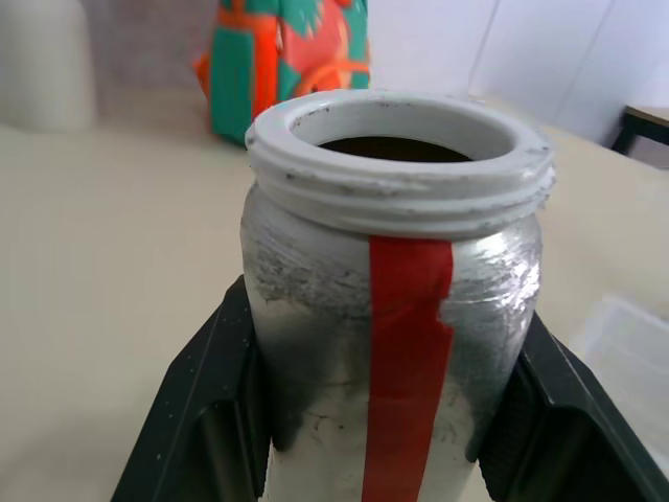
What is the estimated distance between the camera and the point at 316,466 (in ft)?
0.224

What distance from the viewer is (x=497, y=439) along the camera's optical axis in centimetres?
6.8

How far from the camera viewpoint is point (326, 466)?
67 millimetres

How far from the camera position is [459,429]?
63 mm

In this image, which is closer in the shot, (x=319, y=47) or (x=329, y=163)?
(x=329, y=163)

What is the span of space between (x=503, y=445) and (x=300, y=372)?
0.117 feet

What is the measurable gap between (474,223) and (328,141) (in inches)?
1.16

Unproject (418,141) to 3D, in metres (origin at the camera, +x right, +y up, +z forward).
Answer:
(0.015, 0.019, 0.071)

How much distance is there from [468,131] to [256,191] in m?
0.035

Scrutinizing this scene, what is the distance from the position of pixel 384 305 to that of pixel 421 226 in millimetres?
11

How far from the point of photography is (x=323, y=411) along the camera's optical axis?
0.202 feet

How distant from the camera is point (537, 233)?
61 mm

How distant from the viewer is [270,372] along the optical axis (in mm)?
66

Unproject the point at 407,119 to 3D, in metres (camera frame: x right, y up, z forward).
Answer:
(0.013, 0.022, 0.070)

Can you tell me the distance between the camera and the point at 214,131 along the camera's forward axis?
382 millimetres

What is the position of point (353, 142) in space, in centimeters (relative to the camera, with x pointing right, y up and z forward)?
(0.4, 1.9, 7.2)

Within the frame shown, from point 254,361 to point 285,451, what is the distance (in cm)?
1.9

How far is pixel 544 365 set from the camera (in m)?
0.062

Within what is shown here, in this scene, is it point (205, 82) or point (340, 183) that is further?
point (205, 82)

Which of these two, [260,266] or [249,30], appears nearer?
[260,266]
